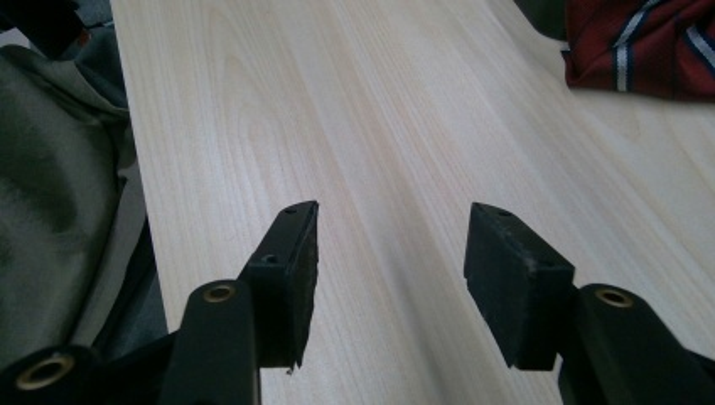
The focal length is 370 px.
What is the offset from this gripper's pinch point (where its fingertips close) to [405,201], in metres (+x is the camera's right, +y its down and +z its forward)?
(0.015, -0.007, 0.065)

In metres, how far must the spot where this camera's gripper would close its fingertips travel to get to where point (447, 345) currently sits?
0.075

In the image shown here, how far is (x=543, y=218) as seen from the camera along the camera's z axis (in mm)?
164

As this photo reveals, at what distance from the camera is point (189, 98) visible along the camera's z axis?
21.9 cm

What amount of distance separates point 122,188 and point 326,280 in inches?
8.14

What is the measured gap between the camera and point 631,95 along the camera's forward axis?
0.572 feet

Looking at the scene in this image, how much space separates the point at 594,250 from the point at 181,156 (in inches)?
8.41

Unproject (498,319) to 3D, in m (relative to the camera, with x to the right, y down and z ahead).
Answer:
(0.032, 0.027, 0.084)

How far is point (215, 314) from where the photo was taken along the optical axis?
2.50 inches

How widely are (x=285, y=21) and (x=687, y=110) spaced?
0.706 feet

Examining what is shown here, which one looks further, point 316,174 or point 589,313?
point 316,174

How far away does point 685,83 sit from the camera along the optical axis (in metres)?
0.162

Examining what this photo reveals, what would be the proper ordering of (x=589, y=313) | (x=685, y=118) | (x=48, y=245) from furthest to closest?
(x=48, y=245) > (x=685, y=118) > (x=589, y=313)

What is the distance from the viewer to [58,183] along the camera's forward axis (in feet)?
0.870

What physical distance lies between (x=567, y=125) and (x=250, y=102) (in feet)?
0.550

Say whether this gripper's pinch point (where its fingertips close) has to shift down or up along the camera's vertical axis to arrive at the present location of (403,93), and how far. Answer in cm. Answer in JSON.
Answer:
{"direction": "up", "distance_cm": 6.4}

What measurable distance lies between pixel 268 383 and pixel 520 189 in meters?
0.144

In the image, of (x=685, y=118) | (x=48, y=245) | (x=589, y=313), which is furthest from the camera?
(x=48, y=245)

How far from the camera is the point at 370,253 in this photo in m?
0.173

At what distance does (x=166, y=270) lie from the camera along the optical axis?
0.615ft

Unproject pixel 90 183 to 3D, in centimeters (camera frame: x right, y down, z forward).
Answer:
(-20.1, -1.4, 27.4)

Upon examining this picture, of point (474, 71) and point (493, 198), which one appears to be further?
point (474, 71)

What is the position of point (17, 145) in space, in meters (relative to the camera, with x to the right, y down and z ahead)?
(-0.244, -0.041, 0.262)

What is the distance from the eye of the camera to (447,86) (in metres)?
0.192

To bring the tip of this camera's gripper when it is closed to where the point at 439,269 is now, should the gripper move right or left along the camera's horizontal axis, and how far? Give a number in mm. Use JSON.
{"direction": "right", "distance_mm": 28}

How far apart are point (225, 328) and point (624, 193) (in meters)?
0.175

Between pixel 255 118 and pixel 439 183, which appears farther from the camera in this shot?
pixel 255 118
